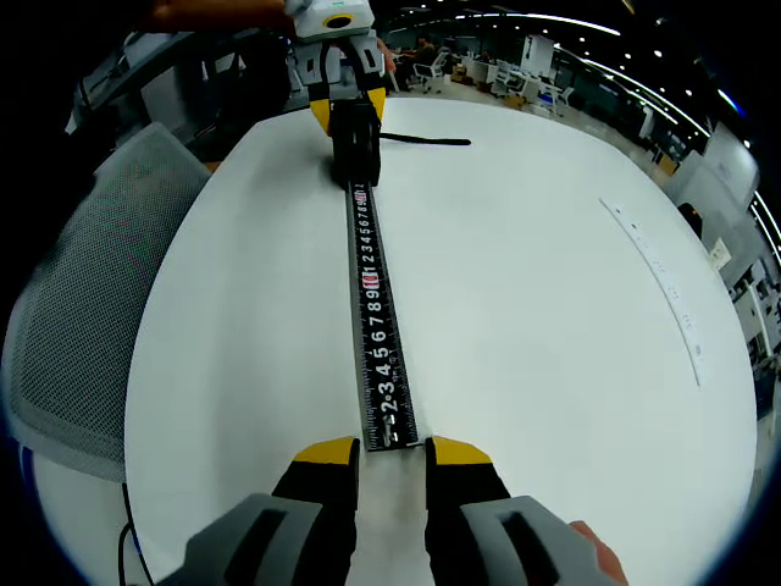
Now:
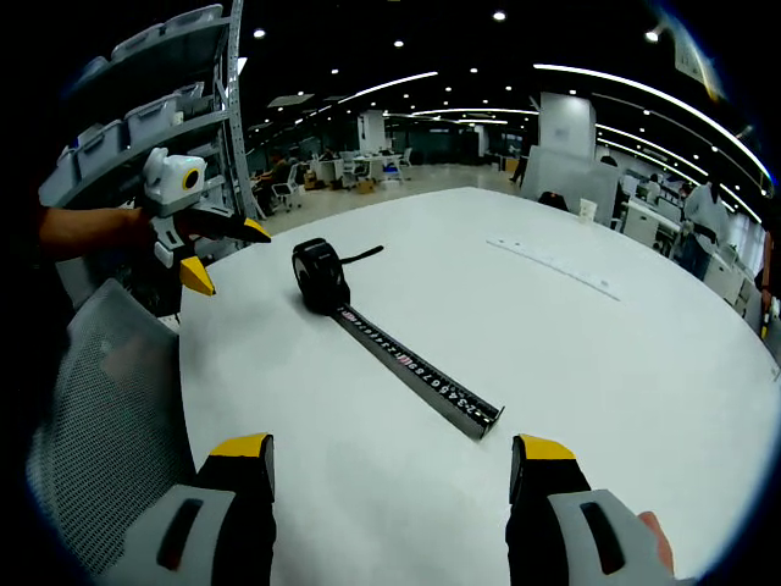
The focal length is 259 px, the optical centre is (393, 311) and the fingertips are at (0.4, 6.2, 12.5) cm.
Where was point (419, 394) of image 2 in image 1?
[355, 337]
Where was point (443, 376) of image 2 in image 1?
[395, 332]
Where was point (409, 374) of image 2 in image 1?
[357, 304]
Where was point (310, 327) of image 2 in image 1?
[318, 197]
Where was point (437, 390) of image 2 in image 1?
[371, 348]
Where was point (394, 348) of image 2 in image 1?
[373, 258]
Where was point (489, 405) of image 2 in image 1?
[413, 417]
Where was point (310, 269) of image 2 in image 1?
[333, 127]
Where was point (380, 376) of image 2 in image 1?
[338, 289]
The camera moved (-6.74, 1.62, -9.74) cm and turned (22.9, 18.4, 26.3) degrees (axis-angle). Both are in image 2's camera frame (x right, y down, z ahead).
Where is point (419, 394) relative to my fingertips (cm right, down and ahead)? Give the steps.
Same point in image 1: (355, 337)
Lens distortion: small
Without the rotation = (355, 337) rotated by (-22.9, -18.4, -26.3) degrees = (300, 500)
Parallax in x = 300 − 419 = -119 px
Pixels from centre = 300 − 393 = -93 px
Depth = (focal length × move right − pixels from centre × move ahead) ÷ parallax = (259 × (-6.74) − (-93) × (-9.74)) ÷ (-119) = (-1745.66 − 905.82) ÷ (-119) = -2651.48 ÷ (-119) = 22.3 cm
Right of the camera ≈ 2.3 cm
Down from the camera ≈ 7.5 cm
Offset = (right, down, depth) − fingertips = (2.3, 7.5, 22.3) − (0.4, 6.2, 12.5) = (1.9, 1.3, 9.8) cm
Between the fingers? no
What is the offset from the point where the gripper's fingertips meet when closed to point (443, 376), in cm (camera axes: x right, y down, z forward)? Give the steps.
Same point in image 1: (395, 332)
Lens distortion: small
Without the rotation = (395, 332) rotated by (-22.9, -18.4, -26.3) degrees = (344, 464)
Parallax in x = 344 − 443 = -99 px
Pixels from centre = 344 − 393 = -49 px
Depth = (focal length × move right − pixels from centre × move ahead) ÷ parallax = (259 × (-6.74) − (-49) × (-9.74)) ÷ (-99) = (-1745.66 − 477.26) ÷ (-99) = -2222.92 ÷ (-99) = 22.5 cm
Right of the camera ≈ 4.5 cm
Down from the camera ≈ 5.9 cm
Offset = (right, down, depth) − fingertips = (4.5, 5.9, 22.5) − (0.4, 6.2, 12.5) = (4.1, -0.3, 10.0) cm
Between the fingers? no
